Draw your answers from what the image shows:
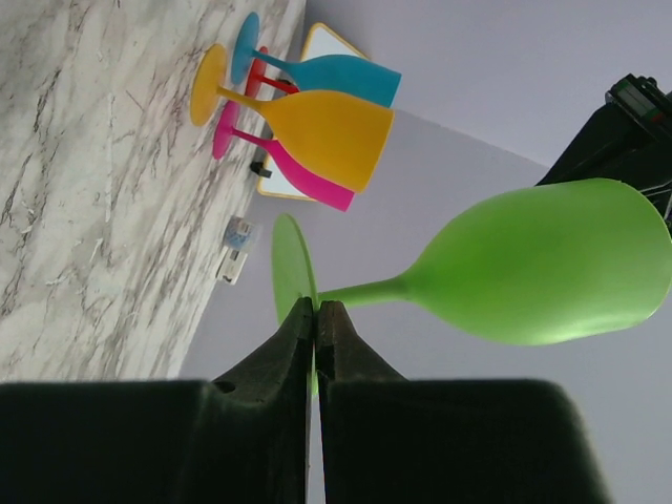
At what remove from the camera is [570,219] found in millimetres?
174

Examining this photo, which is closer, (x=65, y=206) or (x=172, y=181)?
(x=65, y=206)

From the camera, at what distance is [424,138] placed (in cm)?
95.6

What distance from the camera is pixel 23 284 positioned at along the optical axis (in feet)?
0.703

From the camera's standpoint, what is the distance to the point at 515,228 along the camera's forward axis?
17.3 centimetres

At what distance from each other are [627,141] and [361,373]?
220 millimetres

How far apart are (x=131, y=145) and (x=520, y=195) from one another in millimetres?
242

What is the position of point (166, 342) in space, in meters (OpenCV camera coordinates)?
(-0.241, 0.125, 0.577)

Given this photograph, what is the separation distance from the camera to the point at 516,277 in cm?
16.7

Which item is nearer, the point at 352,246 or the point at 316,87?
the point at 316,87

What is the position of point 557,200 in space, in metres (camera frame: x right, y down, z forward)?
(0.097, -0.024, 0.182)

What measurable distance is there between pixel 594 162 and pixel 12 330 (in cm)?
32.7

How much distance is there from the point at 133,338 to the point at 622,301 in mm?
423

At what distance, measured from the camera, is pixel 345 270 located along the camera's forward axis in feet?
2.896

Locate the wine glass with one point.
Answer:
[546, 263]

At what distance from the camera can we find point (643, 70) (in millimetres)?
637

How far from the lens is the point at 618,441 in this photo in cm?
89.5

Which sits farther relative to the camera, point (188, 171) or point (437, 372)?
point (437, 372)
